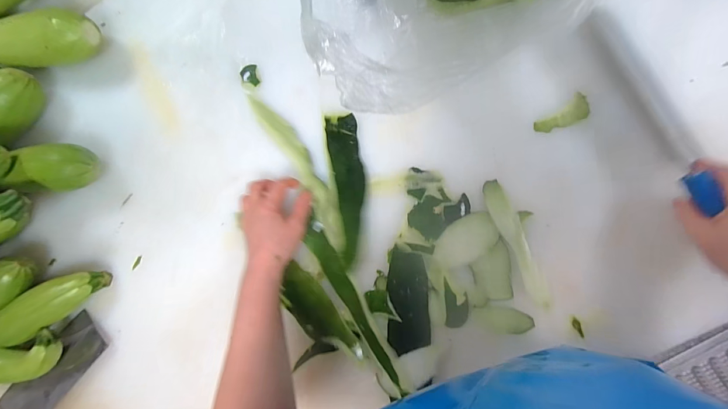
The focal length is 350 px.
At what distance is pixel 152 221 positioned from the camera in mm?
501

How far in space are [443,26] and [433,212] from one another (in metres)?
0.221

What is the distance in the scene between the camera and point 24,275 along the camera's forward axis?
480 millimetres

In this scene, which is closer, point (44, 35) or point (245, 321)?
point (245, 321)

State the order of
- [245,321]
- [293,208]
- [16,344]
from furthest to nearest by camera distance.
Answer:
[16,344]
[293,208]
[245,321]

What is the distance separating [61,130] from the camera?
20.56 inches

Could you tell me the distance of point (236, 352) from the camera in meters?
0.362

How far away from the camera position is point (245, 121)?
19.61 inches

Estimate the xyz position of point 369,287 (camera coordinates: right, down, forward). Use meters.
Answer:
(0.007, 0.107, 0.453)

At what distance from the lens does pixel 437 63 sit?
1.382 feet

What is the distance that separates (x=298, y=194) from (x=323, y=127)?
0.098m

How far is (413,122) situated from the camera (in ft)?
1.468

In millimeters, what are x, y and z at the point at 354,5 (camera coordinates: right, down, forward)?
(-8, -169, 299)

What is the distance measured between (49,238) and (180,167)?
0.219 m

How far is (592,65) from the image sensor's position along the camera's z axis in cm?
41.5

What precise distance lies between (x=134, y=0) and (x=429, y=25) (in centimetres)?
43.4

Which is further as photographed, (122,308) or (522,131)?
(122,308)

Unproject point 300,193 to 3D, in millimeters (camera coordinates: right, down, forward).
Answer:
(-82, -15, 449)

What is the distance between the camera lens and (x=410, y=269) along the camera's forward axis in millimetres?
442

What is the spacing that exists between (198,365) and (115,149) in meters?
0.331

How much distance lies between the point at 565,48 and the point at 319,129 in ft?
1.025

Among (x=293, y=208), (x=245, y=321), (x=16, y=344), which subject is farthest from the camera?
(x=16, y=344)

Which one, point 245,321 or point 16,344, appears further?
point 16,344
